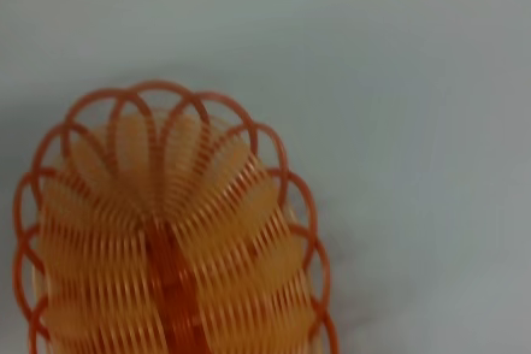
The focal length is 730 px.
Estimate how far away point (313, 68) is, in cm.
39.4
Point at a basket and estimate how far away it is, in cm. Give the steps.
Position in the image: (172, 307)
Endpoints: (29, 327), (327, 259)
Apparent size = sqrt((327 - 29)**2 + (327 - 259)**2) = 306 px
Physical size ~ 13.7 cm
Depth = focal length * physical size / apparent size = 730 * 13.7 / 306 = 32.7 cm
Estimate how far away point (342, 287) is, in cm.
34.0
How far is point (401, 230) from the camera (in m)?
0.355
